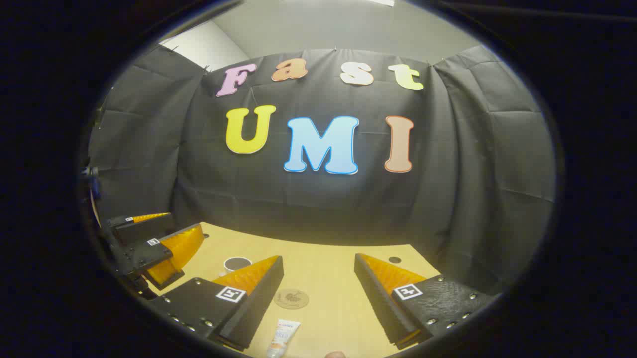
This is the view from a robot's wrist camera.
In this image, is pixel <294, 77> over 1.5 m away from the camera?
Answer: no
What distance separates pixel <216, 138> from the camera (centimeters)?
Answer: 75.9 cm
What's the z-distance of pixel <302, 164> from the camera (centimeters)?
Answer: 75.7 cm
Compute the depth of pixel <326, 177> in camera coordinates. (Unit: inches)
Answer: 29.6 in
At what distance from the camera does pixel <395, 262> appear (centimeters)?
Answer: 50.9 cm
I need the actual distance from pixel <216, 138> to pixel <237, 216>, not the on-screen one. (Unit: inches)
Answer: 20.4 in
